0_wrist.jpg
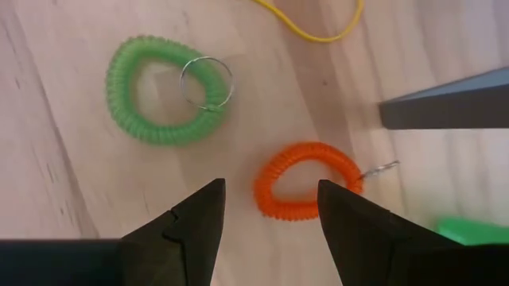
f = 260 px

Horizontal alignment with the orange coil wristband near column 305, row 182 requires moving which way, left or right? right
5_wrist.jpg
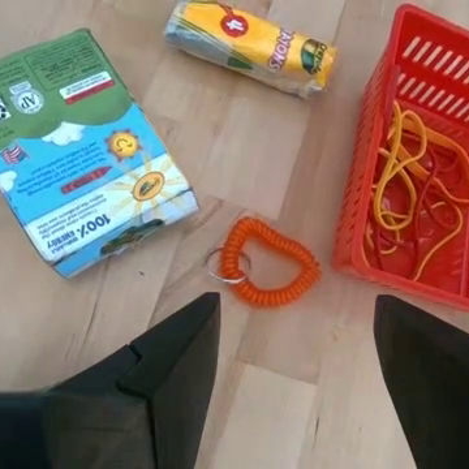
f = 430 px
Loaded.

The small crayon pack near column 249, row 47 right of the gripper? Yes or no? no
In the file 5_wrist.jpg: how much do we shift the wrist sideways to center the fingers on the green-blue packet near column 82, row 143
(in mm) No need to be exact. left by 94 mm
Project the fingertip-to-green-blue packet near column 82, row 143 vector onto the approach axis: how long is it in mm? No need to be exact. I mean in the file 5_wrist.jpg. about 101 mm
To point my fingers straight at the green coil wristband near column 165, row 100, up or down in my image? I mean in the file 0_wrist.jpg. up
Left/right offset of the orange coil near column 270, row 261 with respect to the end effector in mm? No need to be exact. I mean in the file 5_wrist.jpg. left by 8 mm
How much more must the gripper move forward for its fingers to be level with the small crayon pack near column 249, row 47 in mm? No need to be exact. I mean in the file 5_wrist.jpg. about 159 mm
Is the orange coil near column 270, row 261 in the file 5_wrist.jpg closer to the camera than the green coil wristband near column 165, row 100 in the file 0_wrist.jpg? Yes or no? no
